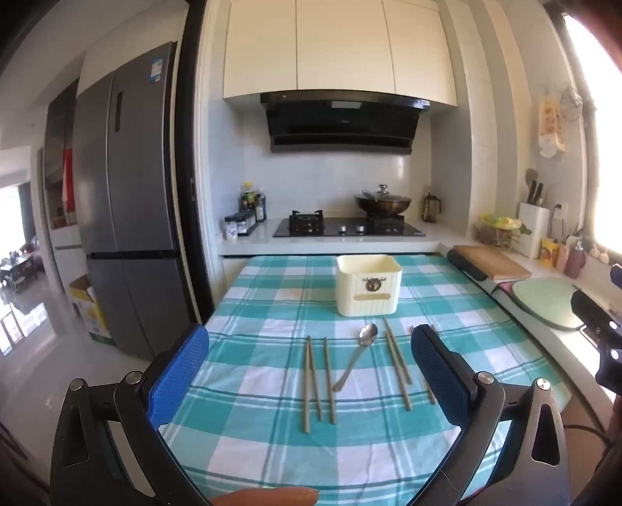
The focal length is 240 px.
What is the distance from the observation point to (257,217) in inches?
56.61

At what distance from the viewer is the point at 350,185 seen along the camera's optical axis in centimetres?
150.0

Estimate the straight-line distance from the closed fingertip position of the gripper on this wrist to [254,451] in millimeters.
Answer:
294

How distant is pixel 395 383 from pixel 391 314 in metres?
0.243

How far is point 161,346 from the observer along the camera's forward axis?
3.962 ft

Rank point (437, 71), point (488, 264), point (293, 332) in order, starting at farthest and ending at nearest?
point (437, 71) → point (488, 264) → point (293, 332)

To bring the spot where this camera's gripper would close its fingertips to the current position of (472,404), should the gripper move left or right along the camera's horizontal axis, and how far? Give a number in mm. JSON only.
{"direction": "right", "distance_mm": 56}

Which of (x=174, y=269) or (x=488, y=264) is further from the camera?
(x=174, y=269)

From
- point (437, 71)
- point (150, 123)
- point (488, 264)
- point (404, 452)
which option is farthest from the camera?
point (437, 71)

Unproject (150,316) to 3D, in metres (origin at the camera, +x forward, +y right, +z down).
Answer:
(1.129, -0.910, 0.336)

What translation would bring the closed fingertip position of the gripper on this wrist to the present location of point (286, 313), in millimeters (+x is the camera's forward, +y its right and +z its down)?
(502, -60, 115)

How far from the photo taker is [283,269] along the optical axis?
91.4 cm

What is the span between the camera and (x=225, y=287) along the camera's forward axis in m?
1.111

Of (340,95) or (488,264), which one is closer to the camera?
(488,264)

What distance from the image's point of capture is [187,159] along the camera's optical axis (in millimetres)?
837

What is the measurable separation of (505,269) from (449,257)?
10.51 inches

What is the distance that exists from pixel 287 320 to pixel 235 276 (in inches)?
22.91

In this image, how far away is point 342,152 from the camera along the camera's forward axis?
142.8 cm

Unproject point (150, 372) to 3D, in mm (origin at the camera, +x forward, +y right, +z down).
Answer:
(68, -59, 43)

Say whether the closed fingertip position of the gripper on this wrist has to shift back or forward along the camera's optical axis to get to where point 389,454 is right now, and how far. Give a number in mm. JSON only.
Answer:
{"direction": "forward", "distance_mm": 115}

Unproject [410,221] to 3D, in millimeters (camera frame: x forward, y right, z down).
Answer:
(1419, 646, -228)

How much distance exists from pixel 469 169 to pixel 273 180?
3.877 feet

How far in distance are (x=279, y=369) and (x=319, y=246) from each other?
656mm

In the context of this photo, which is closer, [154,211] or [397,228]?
[154,211]

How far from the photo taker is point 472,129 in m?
0.888

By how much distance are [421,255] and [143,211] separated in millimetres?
1315

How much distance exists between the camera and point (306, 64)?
91.6 cm
